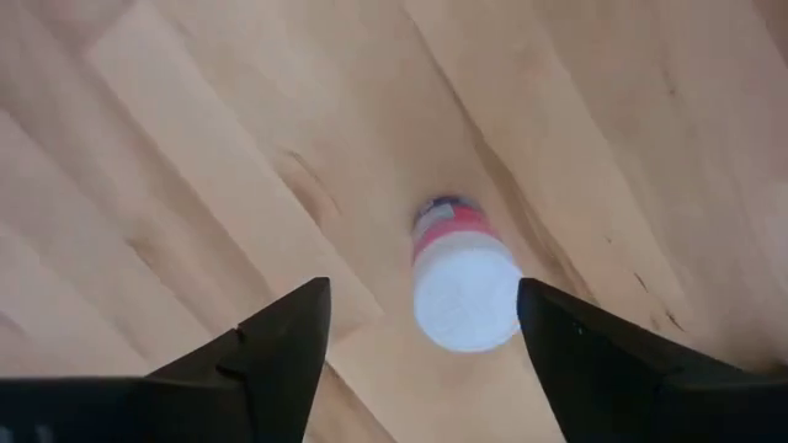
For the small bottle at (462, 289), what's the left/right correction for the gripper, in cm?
1.2 centimetres to the right
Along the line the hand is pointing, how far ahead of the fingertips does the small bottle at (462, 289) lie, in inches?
About 0.7 inches
